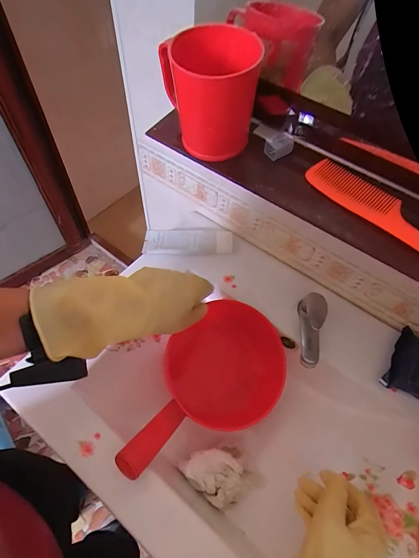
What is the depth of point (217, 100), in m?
0.304
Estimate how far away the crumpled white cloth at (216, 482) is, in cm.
43.6
